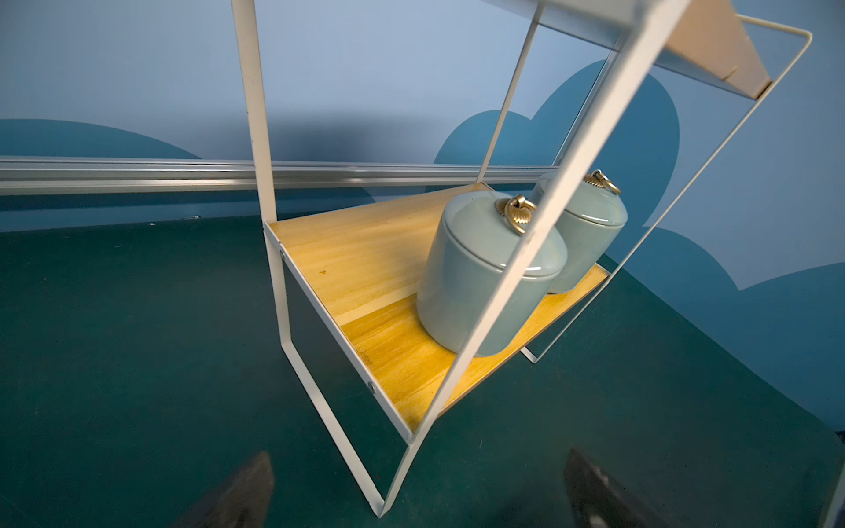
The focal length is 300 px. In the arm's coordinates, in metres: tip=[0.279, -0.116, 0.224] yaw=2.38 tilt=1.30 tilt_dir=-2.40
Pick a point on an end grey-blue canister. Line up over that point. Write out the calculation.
End grey-blue canister: at (476, 237)
Where the gripper would land: below the image
Offset right in the image: about 0.027 m
Offset up in the image: about 0.092 m
Image right, in the arm's axes = (cos(yaw), sin(yaw)) = (cos(2.38), sin(2.38)) = (-0.724, 0.690)
Image up, in the arm's axes = (-sin(yaw), cos(yaw)) = (-0.690, -0.724)
Move = offset right * image right + offset up * image up = 0.027 * (-0.724, 0.690) + 0.092 * (-0.690, -0.724) = (-0.083, -0.048) m
Goal = tip + move = (0.279, -0.116) + (-0.083, -0.048) = (0.196, -0.164) m
Length of the move = sqrt((-0.083)^2 + (-0.048)^2) = 0.096 m
Lined up to begin with (within 0.02 m)? 0.096 >= 0.02, so no
